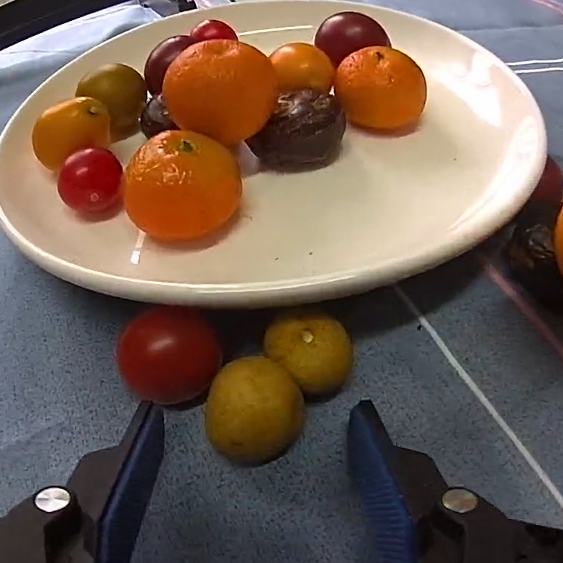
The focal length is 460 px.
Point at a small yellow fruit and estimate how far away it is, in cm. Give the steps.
Position in the image: (308, 342)
Endpoints: (278, 316), (345, 380)
Apparent size = sqrt((345 - 278)^2 + (380 - 316)^2) = 93 px
Real size ≈ 2.6 cm
Distance from the camera = focal length * real size / apparent size = 460 * 2.6 / 93 = 12.9 cm
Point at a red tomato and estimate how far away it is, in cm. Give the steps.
Position in the image: (167, 351)
Endpoints: (128, 385), (209, 324)
Apparent size = sqrt((209 - 128)^2 + (385 - 324)^2) = 101 px
Real size ≈ 2.9 cm
Distance from the camera = focal length * real size / apparent size = 460 * 2.9 / 101 = 13.2 cm
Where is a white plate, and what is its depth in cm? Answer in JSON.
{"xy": [395, 206], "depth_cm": 17.1}
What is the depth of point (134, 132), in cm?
22.1
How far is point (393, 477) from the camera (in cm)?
8.2
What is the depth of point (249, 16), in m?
0.267
